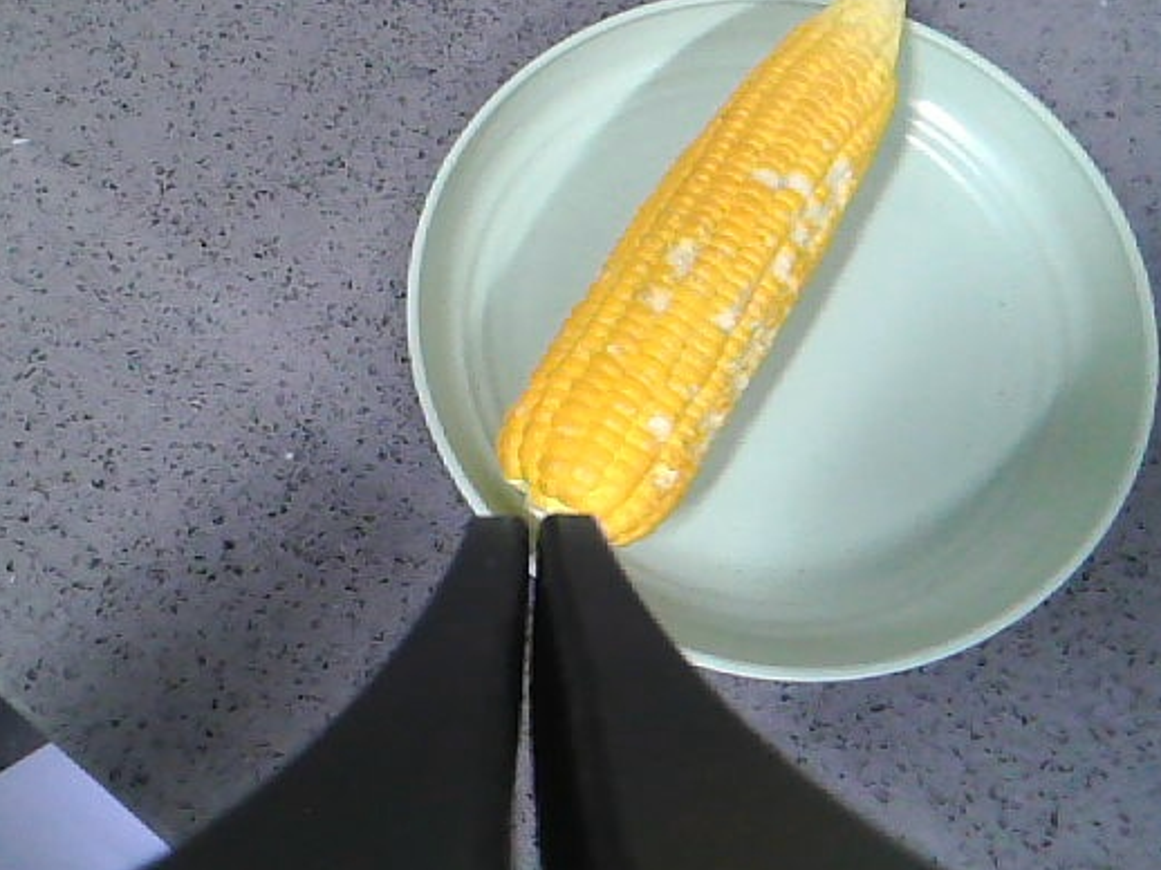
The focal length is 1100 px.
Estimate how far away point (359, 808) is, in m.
0.066
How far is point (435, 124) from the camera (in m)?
0.333
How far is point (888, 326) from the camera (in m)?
0.308
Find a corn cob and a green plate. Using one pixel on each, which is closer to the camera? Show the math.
Corn cob: at (716, 265), depth ~ 24.7 cm
Green plate: at (985, 377), depth ~ 30.3 cm
Comparison: 24.7 < 30.3
Closer: corn cob
